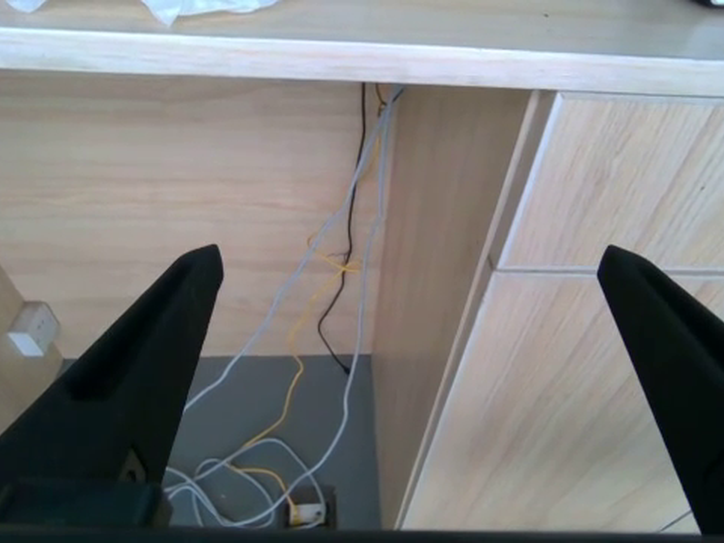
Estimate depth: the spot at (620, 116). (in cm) Roughly 26.6 cm.
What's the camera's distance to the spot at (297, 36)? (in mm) About 240 mm.
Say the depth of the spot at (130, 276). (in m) The camera is 1.005 m from the spot at (130, 276).
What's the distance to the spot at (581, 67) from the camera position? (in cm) Close to 24.4 cm.
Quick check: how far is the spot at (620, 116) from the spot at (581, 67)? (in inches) About 1.7 in apart.
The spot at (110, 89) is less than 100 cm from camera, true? Yes
